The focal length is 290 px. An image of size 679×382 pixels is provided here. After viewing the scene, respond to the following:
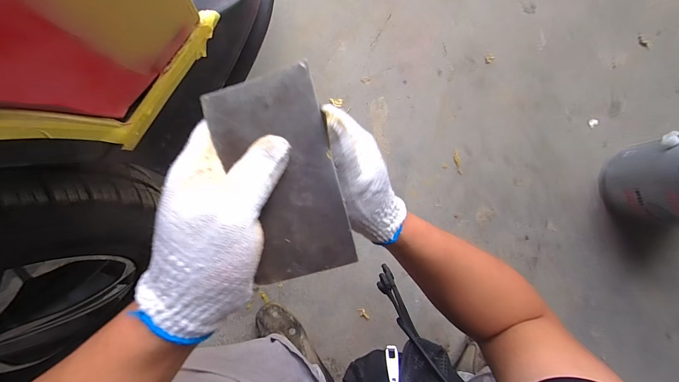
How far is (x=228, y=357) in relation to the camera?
0.383 m

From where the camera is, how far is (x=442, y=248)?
0.298m

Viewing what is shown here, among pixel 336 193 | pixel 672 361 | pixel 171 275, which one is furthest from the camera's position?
pixel 672 361

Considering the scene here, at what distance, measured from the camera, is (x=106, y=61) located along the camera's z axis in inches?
9.21

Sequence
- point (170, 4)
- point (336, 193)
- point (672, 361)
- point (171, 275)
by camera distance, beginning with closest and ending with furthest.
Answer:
point (171, 275)
point (336, 193)
point (170, 4)
point (672, 361)

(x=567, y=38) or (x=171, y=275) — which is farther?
(x=567, y=38)

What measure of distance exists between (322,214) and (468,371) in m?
0.508

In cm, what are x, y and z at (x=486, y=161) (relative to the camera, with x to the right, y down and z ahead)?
(30.2, -6.0, 58.6)

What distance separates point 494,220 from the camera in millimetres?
577

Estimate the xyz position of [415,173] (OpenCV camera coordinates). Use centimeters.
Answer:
(15.9, -3.7, 59.6)

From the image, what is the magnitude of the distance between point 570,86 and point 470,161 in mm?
234

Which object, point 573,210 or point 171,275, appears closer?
point 171,275

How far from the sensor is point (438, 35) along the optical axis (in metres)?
0.604

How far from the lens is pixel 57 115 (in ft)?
0.756

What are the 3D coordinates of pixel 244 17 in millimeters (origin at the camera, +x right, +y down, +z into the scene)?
(-113, -206, 339)

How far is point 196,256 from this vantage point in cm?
14.8

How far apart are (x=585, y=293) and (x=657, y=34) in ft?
1.678

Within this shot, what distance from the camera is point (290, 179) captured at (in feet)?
0.626

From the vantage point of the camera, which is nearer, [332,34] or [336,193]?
[336,193]

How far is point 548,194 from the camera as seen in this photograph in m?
0.568

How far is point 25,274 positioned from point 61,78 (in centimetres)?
25.4

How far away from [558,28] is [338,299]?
2.319 ft

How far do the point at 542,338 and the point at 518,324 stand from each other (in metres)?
0.024
